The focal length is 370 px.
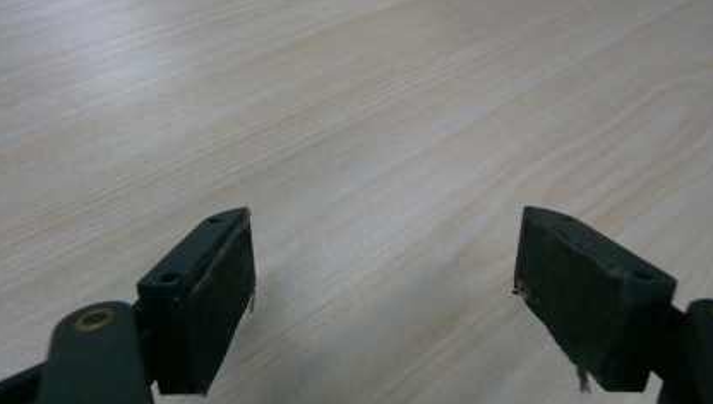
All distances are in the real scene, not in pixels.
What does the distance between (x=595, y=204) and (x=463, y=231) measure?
0.186 feet

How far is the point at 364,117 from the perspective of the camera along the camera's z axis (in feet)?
0.502

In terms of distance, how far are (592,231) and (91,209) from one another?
0.145 m

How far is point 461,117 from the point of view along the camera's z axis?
0.158 metres

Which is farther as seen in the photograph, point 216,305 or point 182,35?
point 182,35

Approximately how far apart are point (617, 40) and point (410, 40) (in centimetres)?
11.5

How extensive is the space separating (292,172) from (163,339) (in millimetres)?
82

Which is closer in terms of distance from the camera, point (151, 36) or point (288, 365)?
point (288, 365)

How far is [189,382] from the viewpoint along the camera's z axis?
65 millimetres

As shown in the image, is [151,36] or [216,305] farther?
[151,36]

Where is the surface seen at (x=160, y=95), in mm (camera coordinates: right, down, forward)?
(-79, -43, 148)

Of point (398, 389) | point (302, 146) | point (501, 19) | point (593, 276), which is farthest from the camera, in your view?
point (501, 19)

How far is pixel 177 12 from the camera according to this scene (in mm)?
173

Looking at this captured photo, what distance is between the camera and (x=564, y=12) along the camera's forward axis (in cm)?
20.4

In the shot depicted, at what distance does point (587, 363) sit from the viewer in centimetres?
7.3

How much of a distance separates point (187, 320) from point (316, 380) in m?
0.055

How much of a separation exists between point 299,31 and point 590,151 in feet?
0.461

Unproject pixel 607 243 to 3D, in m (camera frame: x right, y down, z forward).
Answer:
(0.050, 0.008, 0.073)

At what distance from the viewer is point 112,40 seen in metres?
0.160

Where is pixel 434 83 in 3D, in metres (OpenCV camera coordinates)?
(0.035, -0.053, 0.167)

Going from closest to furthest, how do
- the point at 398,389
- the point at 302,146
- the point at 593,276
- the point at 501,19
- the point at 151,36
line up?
the point at 593,276
the point at 398,389
the point at 302,146
the point at 151,36
the point at 501,19

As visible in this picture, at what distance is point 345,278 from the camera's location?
119 mm

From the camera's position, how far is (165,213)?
0.407 ft
